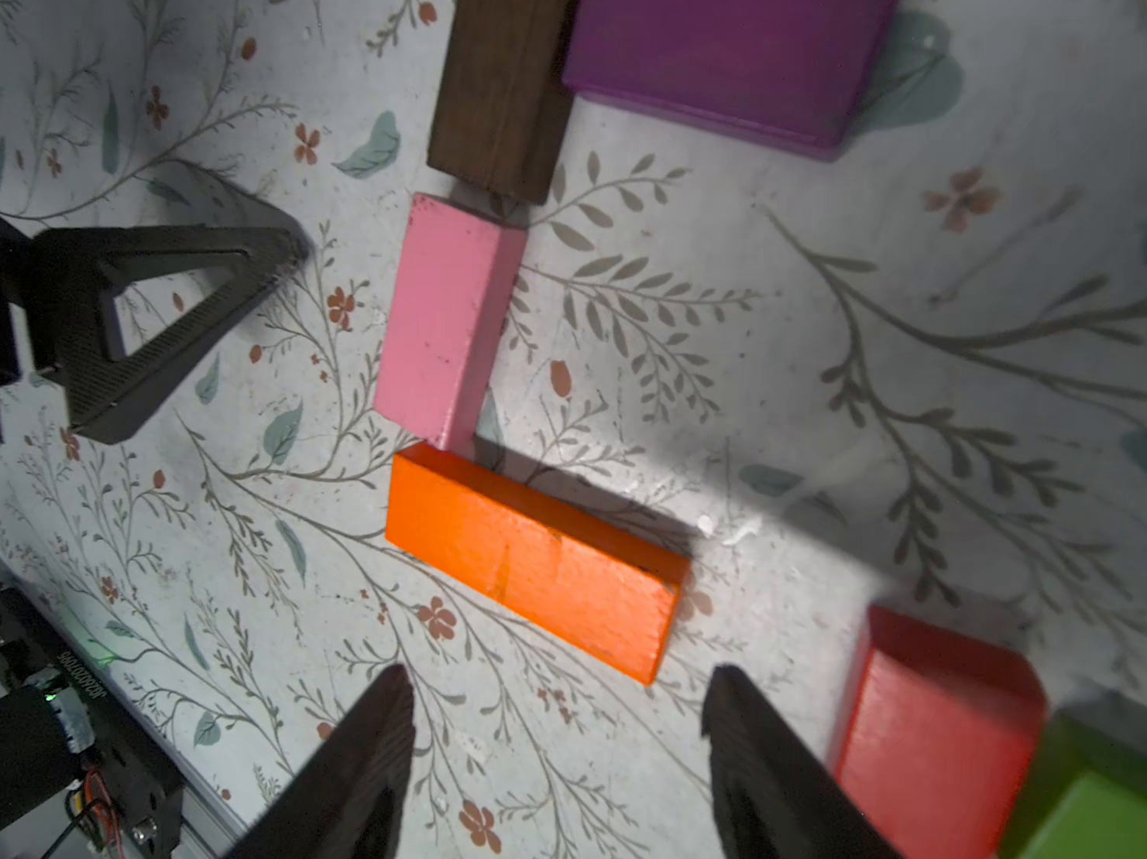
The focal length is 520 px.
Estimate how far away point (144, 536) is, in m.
0.258
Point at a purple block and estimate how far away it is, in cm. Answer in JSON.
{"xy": [726, 36], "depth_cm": 9.9}
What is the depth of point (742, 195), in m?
0.116
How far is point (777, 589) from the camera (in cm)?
12.6
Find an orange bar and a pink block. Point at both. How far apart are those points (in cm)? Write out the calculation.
Orange bar: pixel (571, 572), depth ≈ 13.4 cm
Pink block: pixel (462, 253), depth ≈ 13.2 cm
Offset in the image plane ≈ 8.1 cm
Depth offset = 13.4 - 13.2 = 0.2 cm
Straight-line distance = sqrt(offset in the image plane^2 + depth offset^2) = sqrt(8.1^2 + 0.2^2) = 8.1 cm
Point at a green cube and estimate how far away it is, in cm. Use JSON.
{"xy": [1108, 810], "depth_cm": 9.2}
